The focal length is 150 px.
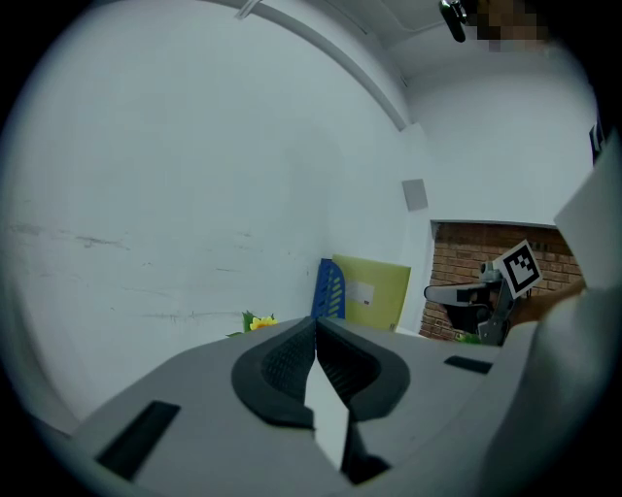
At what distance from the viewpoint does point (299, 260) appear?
1.387 feet

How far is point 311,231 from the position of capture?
1.442 ft

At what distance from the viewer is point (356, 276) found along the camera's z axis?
0.39 meters

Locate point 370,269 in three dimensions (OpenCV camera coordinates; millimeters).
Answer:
(154, 60, 364)

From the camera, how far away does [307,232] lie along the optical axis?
43.2 cm

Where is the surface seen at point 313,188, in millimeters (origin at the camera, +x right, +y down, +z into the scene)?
(6, -177, 433)

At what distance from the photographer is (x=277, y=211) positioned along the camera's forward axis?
1.212ft

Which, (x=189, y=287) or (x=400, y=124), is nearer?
(x=189, y=287)

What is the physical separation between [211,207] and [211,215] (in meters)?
0.02

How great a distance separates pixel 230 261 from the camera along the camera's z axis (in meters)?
0.31

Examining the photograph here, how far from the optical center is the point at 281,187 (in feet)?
1.22

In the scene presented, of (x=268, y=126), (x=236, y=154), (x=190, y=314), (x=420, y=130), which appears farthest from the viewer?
(x=420, y=130)

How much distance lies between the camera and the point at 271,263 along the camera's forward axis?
1.213 ft

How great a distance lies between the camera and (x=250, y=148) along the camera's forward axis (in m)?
0.31

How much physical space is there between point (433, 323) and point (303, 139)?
1348 millimetres

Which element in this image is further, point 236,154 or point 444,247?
point 444,247

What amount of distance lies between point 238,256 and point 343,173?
1.497 feet

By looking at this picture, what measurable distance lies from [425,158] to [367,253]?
89.5 cm

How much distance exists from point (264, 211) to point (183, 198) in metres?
0.19

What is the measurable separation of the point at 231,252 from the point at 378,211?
65.5cm

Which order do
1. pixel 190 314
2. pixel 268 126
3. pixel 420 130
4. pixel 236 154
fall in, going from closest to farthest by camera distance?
pixel 190 314 < pixel 236 154 < pixel 268 126 < pixel 420 130

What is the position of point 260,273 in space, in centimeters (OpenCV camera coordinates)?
(-12.7, 6.8, 35.3)
